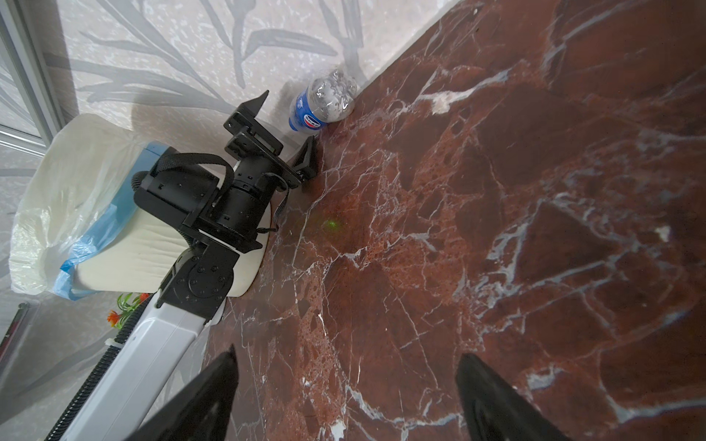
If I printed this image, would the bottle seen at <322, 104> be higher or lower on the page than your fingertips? In the image, the bottle seen at <322, 104> appears higher than the fingertips.
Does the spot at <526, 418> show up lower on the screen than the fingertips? Yes.
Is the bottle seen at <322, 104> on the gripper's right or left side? I'm going with left.
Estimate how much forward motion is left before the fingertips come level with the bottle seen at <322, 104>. Estimated 32.3 cm.
